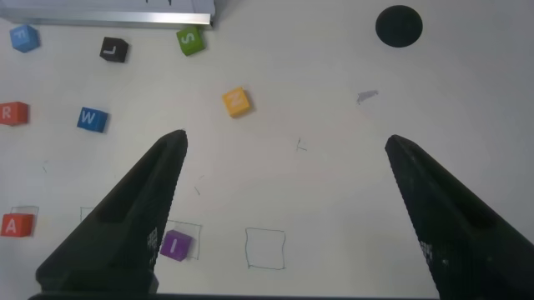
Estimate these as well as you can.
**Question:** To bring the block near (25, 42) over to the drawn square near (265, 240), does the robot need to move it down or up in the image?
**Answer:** Down

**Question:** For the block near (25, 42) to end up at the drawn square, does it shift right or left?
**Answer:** Right

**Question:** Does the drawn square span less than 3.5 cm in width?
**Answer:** No

